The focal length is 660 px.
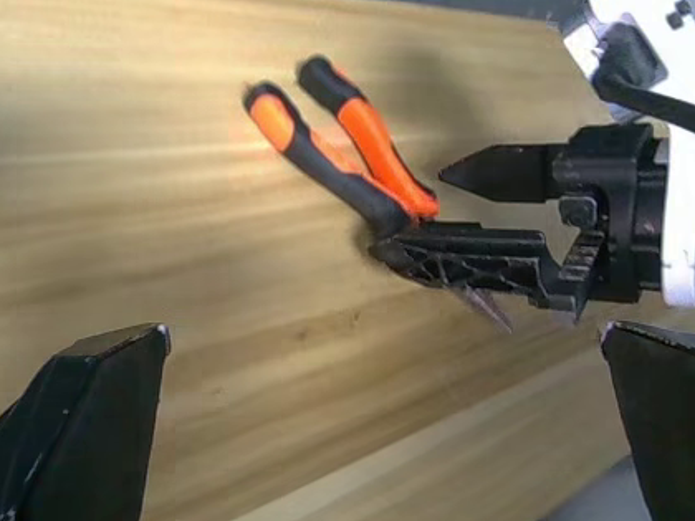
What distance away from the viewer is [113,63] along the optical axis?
0.256 metres

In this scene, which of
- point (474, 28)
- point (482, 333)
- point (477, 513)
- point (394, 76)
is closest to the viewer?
point (477, 513)

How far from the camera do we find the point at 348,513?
0.228m

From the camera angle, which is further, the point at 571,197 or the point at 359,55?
the point at 359,55

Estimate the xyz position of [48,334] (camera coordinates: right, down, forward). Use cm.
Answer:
(-9.4, 2.4, 20.1)

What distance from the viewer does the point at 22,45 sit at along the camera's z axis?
0.778 ft

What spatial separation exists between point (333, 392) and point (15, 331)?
0.368ft

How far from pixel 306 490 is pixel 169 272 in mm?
91

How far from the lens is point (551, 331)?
32.5 cm

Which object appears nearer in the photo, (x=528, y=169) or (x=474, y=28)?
(x=528, y=169)

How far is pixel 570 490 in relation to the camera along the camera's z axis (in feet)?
0.939

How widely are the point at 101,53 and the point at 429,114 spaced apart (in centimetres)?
16.8

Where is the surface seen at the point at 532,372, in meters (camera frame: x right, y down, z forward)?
(0.087, 0.053, 0.306)

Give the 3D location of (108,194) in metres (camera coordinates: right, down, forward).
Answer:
(-0.085, -0.024, 0.232)

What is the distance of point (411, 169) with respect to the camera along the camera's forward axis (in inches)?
12.71

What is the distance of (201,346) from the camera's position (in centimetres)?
22.6

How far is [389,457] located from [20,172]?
16.7 centimetres

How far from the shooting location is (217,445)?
0.214 meters

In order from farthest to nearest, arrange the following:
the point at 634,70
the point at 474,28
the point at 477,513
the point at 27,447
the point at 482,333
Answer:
the point at 474,28, the point at 482,333, the point at 477,513, the point at 634,70, the point at 27,447

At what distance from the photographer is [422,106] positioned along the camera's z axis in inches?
13.78

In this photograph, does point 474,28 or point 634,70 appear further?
point 474,28

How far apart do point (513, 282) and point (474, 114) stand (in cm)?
16.4

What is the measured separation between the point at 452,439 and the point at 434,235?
84mm
